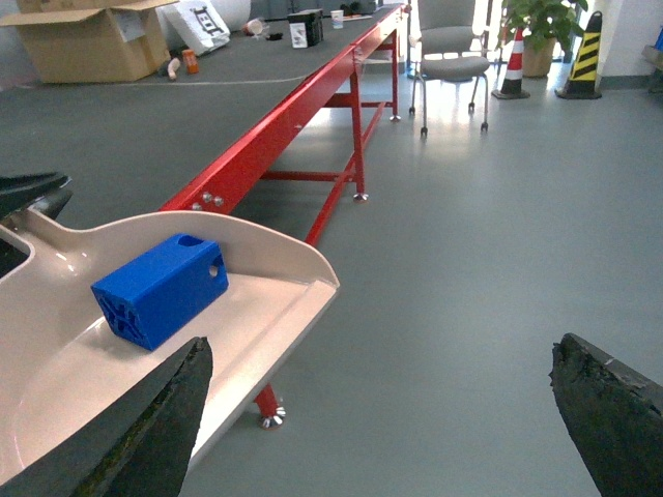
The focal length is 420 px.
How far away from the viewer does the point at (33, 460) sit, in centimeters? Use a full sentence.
From the lens, the point at (33, 460) is about 22.5 cm away.
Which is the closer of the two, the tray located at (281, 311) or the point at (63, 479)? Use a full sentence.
Of the point at (63, 479) and the tray located at (281, 311), the one nearer the lens is the point at (63, 479).
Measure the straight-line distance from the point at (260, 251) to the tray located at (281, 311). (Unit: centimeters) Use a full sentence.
The actual distance between the point at (260, 251) and the tray located at (281, 311) is close to 5.5 cm.
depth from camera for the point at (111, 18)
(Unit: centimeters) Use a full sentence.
The point at (111, 18) has a depth from the camera of 139.1 cm.
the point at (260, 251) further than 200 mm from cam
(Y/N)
Y
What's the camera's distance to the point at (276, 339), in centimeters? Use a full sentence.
Relative to the camera, the point at (276, 339) sits at a depth of 28.5 cm.
